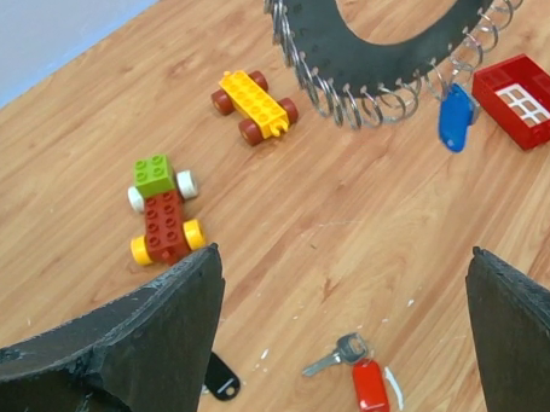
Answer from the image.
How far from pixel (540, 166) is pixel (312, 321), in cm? Estimated: 27 centimeters.
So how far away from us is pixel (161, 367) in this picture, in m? 0.10 meters, roughly.
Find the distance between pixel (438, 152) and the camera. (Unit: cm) 51 centimeters, roughly.
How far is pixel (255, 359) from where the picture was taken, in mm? Looks like 423 millimeters.
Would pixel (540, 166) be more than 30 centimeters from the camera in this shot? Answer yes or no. yes
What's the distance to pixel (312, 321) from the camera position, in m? Pixel (312, 321) sits about 0.43 meters away.
